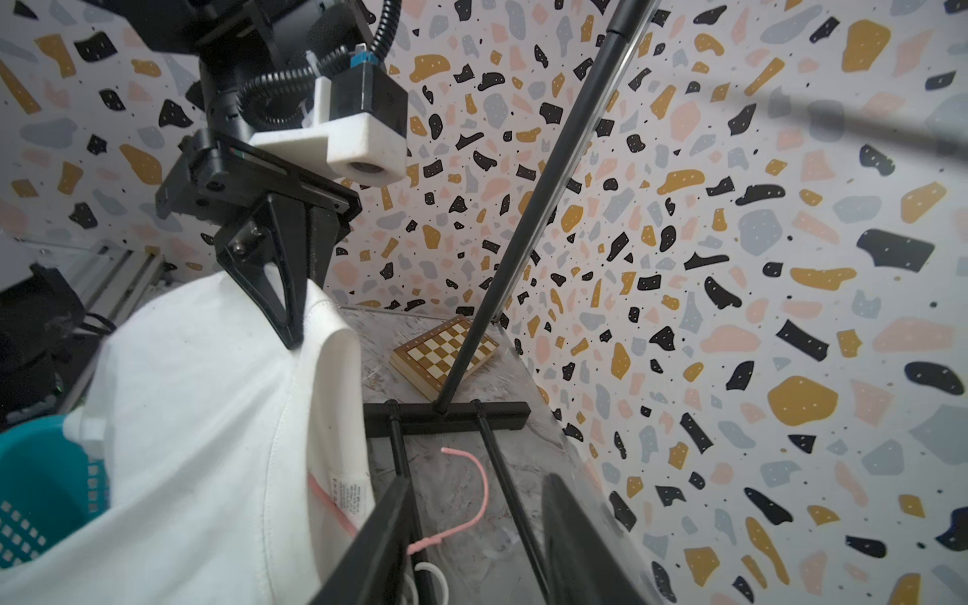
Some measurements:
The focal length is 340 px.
What's the forward offset of the white t-shirt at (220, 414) from the fingertips along the tool axis (inches)? Around 3.2 inches.
Is the white t-shirt left or right of the gripper, and by how much (inches)? Left by 5.8 inches.
